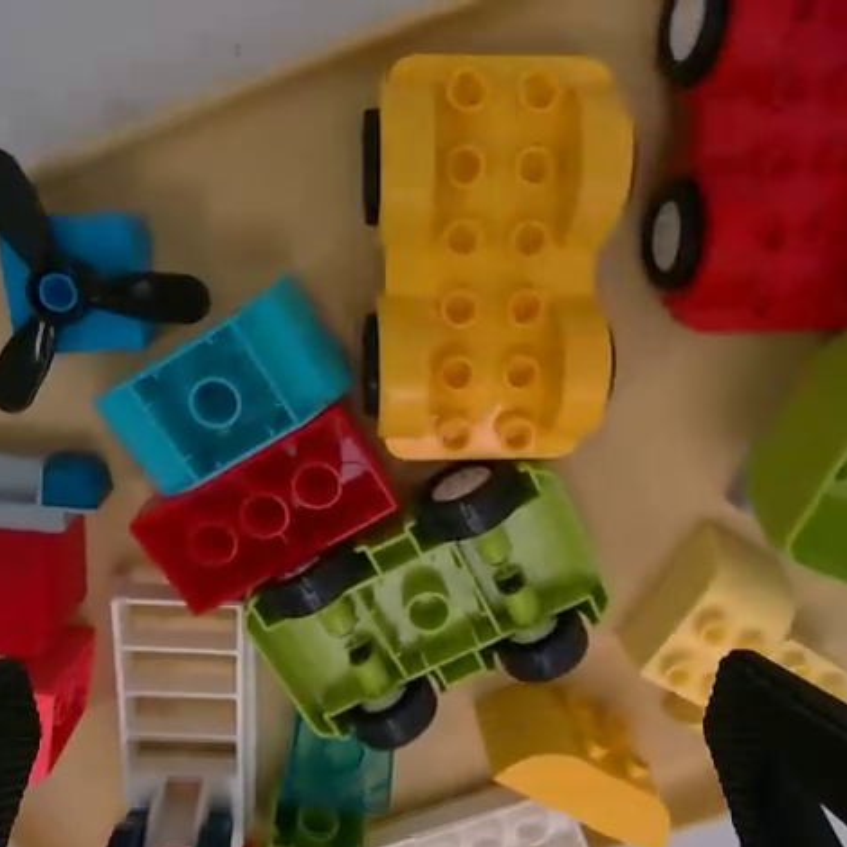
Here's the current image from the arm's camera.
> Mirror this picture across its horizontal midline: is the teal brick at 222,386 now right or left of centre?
left
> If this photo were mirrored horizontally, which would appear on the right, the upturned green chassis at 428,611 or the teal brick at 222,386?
the teal brick
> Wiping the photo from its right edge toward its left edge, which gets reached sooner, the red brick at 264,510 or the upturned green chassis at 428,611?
the upturned green chassis
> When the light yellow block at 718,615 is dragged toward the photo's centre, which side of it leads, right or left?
left
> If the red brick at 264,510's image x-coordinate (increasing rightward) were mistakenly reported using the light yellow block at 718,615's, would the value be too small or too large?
too large
